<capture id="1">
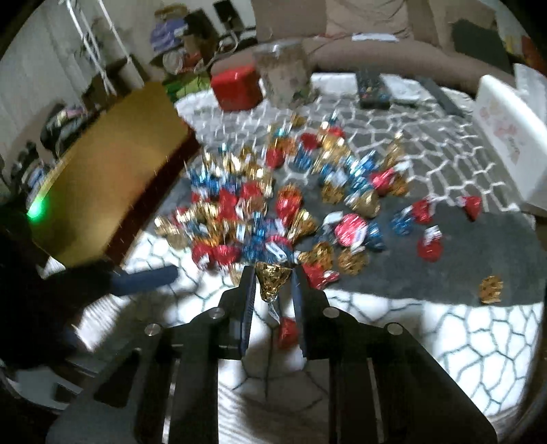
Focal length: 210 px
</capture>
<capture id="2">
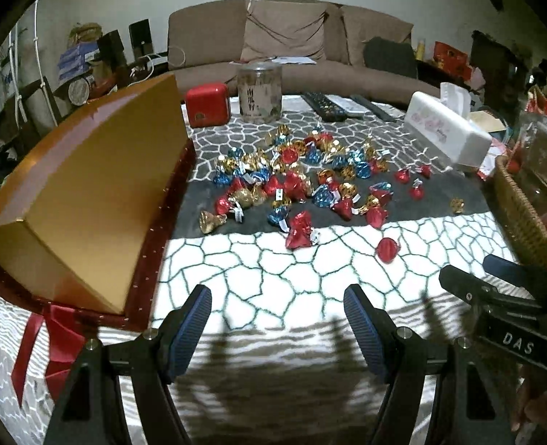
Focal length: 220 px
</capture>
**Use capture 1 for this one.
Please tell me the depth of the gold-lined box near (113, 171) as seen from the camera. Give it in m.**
About 0.180 m

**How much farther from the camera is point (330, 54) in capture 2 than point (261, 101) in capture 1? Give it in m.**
0.764 m

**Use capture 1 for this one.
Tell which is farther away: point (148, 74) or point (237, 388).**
Point (148, 74)

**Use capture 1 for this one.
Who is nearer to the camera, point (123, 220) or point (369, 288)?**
Point (369, 288)

